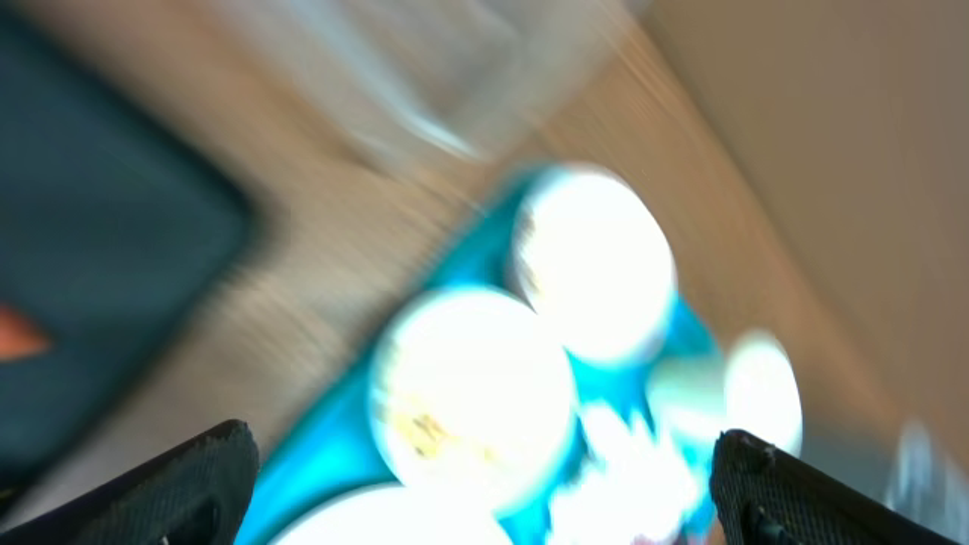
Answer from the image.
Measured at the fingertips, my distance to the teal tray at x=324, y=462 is 21 cm.
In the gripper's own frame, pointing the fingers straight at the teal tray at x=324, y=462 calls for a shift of 9 cm left and 14 cm down.
